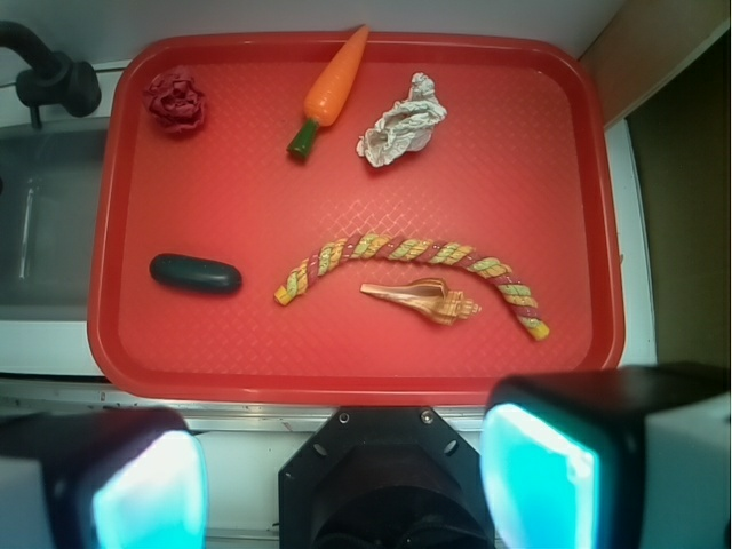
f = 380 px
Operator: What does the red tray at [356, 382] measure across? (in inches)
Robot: 9.4 inches
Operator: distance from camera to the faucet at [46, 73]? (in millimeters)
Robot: 242 millimeters
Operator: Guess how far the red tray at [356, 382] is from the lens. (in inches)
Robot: 10.1 inches
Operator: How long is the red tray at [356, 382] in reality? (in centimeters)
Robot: 37.2 centimeters
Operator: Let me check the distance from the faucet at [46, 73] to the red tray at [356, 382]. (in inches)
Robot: 12.1 inches
